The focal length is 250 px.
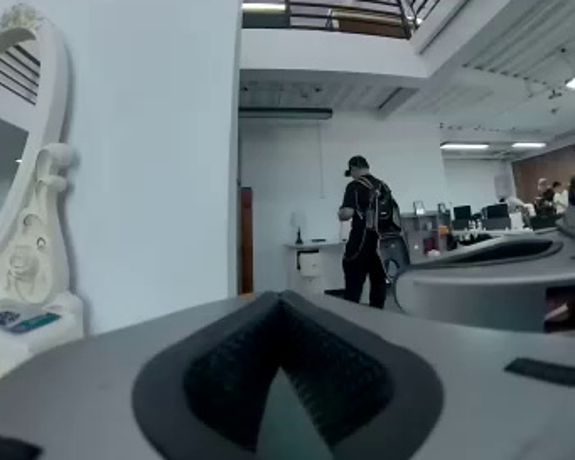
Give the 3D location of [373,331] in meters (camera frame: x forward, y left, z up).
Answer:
(0.078, -0.026, -0.032)

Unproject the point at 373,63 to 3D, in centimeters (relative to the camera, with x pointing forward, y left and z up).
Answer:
(201.9, -86.2, 155.3)

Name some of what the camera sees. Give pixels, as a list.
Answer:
- palette [16,319]

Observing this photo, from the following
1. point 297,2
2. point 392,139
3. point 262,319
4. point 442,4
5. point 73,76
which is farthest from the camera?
point 392,139

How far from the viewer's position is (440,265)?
0.127m

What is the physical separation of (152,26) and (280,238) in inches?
103.92

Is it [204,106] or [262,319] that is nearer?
[262,319]

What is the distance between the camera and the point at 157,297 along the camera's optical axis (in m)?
0.459

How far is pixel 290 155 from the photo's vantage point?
9.905 ft

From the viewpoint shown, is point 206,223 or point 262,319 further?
point 206,223

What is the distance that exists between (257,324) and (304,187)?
3.000 m

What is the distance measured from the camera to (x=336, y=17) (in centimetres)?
211.1

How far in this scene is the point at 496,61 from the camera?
1955 mm

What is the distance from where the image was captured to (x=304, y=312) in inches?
3.86

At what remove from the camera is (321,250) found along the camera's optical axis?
3007 mm

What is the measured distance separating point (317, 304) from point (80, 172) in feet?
1.820

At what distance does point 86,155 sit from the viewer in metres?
0.423

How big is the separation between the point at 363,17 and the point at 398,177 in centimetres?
215.4
